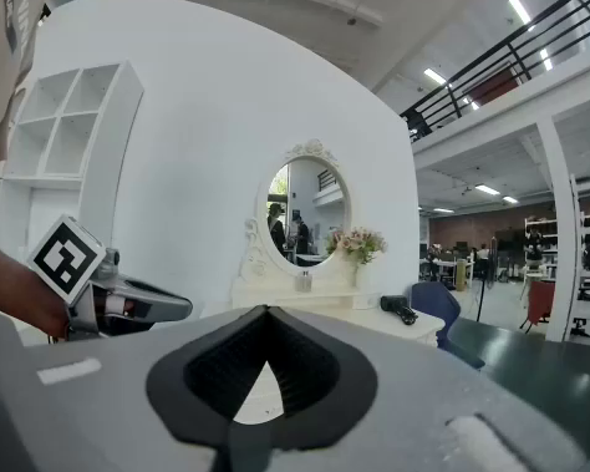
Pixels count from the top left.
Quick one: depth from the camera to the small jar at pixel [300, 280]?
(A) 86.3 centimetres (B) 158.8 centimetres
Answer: A
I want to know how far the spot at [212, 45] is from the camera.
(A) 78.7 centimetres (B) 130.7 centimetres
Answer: A
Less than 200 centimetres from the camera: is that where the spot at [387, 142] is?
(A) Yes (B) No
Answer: A
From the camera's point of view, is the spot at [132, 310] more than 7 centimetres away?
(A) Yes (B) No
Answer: A
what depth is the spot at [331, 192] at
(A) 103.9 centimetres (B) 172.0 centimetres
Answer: A
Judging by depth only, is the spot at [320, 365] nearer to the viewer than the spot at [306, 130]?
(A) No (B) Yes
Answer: B
